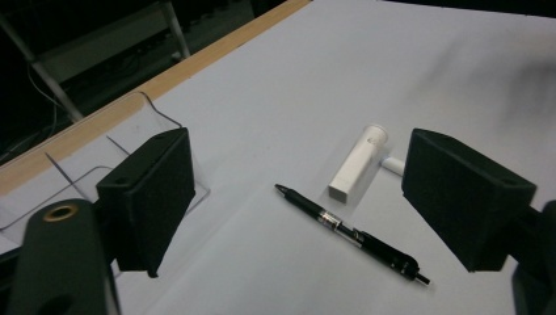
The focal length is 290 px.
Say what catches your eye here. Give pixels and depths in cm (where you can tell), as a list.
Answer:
- clear organizer (123,141)
- thin white stick (392,164): 27.3 cm

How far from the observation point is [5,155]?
1425 mm

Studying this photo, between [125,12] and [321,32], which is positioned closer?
[321,32]

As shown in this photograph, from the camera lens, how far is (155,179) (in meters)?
0.08

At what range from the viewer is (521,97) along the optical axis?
1.077 feet

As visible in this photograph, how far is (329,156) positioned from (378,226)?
0.297 feet

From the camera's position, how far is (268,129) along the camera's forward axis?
0.35 metres

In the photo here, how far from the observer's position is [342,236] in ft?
0.78

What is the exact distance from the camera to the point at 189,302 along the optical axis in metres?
0.22

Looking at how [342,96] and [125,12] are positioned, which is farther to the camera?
[125,12]

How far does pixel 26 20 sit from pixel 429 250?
1961 mm

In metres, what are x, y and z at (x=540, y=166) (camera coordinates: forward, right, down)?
(0.262, 0.244, 0.008)

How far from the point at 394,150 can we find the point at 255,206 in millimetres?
156

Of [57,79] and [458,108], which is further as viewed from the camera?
[57,79]

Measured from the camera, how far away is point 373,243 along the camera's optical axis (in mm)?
223

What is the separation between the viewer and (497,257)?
0.07 metres

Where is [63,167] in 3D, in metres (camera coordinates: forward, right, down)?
(0.345, -0.262, 0.012)
